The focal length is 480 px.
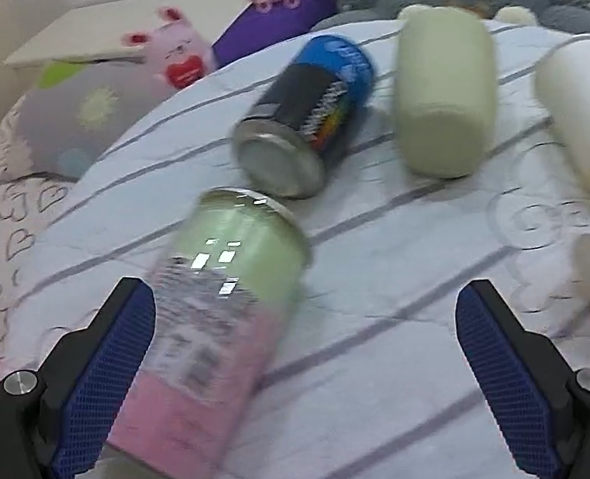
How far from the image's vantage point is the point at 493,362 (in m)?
0.094

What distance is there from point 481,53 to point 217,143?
204 mm

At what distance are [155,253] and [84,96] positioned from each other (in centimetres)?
92.8

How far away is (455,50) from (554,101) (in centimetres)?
7.4

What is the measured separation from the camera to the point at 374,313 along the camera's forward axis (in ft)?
0.793

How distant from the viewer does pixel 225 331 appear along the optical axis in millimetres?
188

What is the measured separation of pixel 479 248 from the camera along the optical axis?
0.254m

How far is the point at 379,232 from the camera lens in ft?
0.907

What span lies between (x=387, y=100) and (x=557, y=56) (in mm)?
139

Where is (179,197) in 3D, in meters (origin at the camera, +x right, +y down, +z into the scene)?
(-0.080, -0.028, 0.326)

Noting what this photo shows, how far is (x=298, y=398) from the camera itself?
218mm

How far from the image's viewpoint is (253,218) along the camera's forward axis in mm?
215

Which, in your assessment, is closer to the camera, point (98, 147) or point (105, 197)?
point (105, 197)

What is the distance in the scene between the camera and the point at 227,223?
212 mm

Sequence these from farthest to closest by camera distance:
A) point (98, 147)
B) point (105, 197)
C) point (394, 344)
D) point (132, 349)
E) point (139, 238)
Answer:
point (98, 147) → point (105, 197) → point (139, 238) → point (394, 344) → point (132, 349)

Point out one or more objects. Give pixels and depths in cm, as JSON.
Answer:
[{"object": "green cup", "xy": [443, 104], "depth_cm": 25.7}, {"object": "blue-black can", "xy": [312, 111], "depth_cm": 27.7}, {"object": "pink-and-green can", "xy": [211, 329], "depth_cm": 18.6}]

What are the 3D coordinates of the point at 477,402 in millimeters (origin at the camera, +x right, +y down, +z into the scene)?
(81, 77, 199)

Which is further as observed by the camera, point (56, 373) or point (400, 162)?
point (400, 162)
